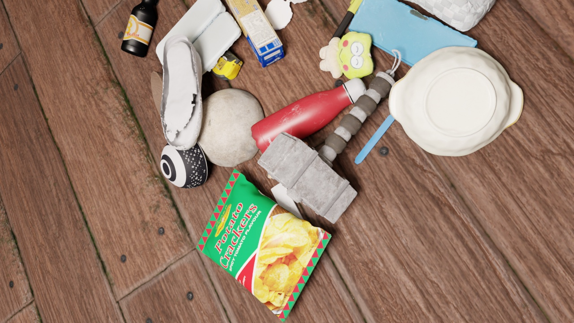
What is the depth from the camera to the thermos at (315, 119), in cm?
81.4
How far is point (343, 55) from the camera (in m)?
0.785
